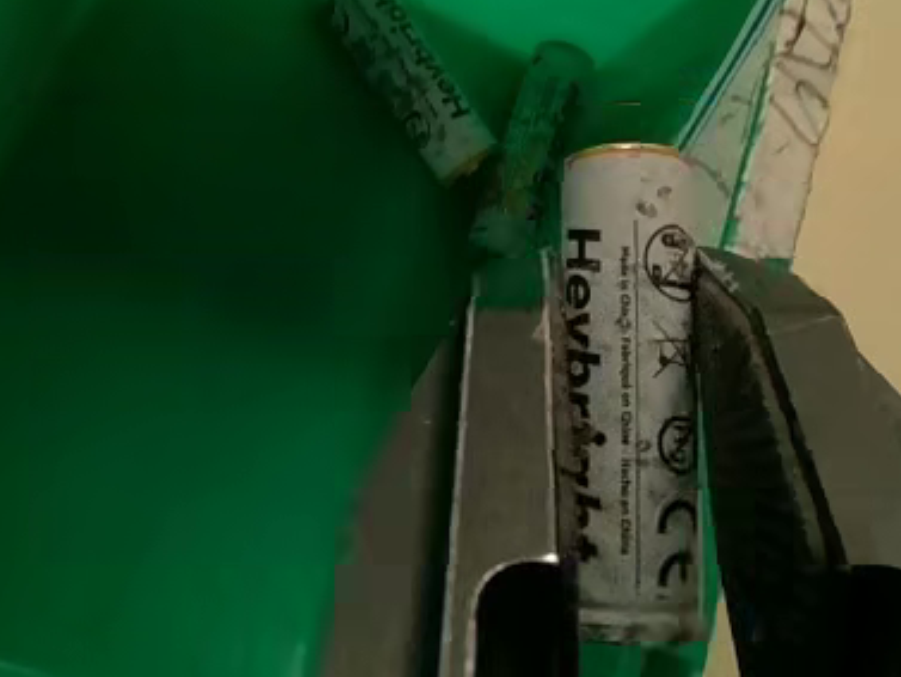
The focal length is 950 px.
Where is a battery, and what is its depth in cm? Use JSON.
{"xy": [627, 391], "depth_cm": 9.0}
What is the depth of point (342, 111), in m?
0.190
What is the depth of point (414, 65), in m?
0.179
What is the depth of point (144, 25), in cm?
17.8
